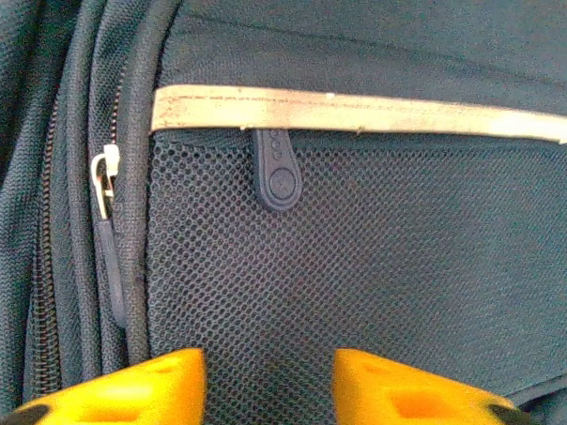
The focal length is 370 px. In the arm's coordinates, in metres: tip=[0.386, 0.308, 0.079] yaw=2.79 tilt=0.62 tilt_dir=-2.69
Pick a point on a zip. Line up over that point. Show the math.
Zip: pixel (104, 183)
Spot straight below the gripper: (258, 360)
Gap right in the image: about -0.037 m
Gap up in the image: about 0.047 m
Image right, in the arm's axes = (cos(yaw), sin(yaw)) = (cos(2.79), sin(2.79)) = (-0.939, 0.344)
Image up, in the arm's axes = (-sin(yaw), cos(yaw)) = (-0.344, -0.939)
Move = gap right * image right + gap up * image up = -0.037 * (-0.939, 0.344) + 0.047 * (-0.344, -0.939) = (0.019, -0.057) m
Goal = tip + move = (0.386, 0.308) + (0.019, -0.057) = (0.405, 0.251) m
Distance to move = sqrt(0.019^2 + (-0.057)^2) = 0.060 m
Already lined up (within 0.02 m)? 0.060 >= 0.02, so no
